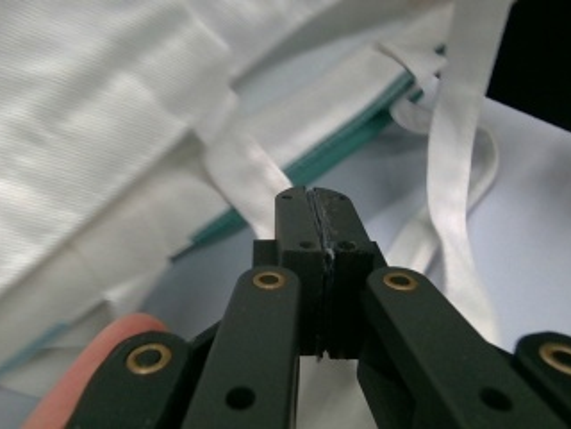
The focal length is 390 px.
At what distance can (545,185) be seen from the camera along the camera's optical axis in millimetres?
254

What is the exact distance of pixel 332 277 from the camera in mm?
83

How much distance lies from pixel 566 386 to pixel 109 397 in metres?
0.063

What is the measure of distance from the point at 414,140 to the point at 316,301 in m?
0.223

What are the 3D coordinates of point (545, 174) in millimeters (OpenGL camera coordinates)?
(172, 27, -262)

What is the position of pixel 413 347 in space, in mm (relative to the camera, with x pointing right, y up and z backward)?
(19, -20, -59)

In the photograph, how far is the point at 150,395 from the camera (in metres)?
0.052

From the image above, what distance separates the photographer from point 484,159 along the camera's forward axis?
10.31 inches

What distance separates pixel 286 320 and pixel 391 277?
0.081 ft

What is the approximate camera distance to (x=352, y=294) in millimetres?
84

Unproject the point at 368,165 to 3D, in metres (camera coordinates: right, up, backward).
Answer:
(0.054, 0.032, -0.255)

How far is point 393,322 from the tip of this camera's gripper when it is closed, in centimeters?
5.1

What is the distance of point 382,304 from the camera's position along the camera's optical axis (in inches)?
2.67

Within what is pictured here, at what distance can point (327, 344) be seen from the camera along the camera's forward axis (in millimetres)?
87

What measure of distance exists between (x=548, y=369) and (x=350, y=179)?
0.192 metres

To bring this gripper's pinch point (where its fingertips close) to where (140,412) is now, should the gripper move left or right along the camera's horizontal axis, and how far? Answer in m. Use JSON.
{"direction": "left", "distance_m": 0.025}

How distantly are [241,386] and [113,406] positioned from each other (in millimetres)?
17

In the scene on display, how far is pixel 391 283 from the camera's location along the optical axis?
2.92 inches

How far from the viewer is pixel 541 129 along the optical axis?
29.9cm

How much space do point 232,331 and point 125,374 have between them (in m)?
0.016

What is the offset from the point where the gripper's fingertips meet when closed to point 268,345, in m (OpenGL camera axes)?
(-0.008, -0.013, 0.055)
